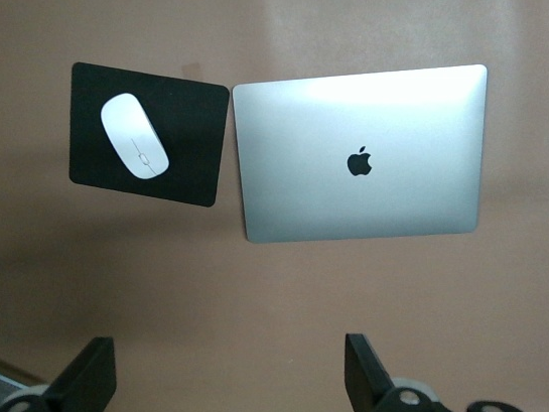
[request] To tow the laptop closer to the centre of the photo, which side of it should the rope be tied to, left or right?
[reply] left
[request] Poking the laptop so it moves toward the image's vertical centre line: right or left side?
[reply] right
